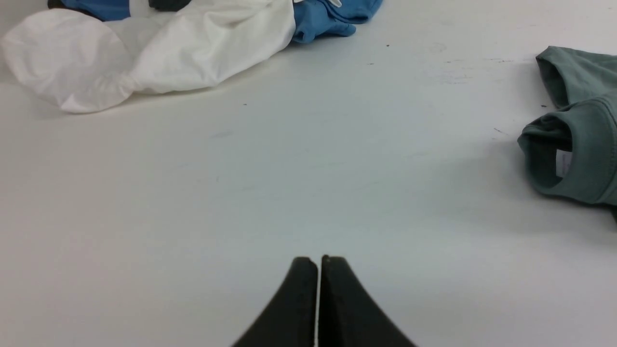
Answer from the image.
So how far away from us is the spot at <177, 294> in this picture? 0.250m
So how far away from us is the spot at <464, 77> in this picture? 0.421m
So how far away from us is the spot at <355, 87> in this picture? 0.411m
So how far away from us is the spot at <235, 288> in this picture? 0.252m
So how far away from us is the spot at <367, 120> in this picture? 0.373m
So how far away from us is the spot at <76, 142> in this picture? 0.356m
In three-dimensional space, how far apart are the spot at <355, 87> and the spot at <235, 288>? 0.235m
